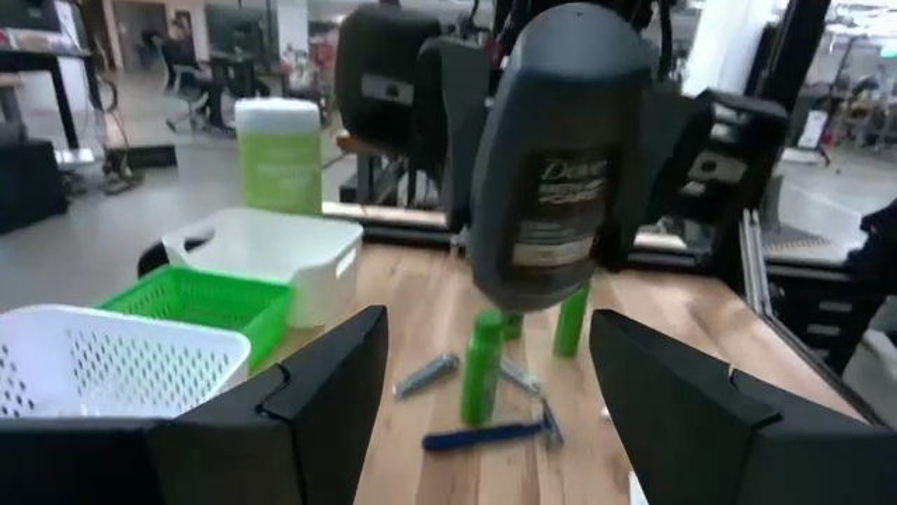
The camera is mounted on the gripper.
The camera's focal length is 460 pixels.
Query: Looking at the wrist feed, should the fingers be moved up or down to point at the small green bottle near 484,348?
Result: down
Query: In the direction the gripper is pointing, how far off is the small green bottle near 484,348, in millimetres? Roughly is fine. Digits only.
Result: 216
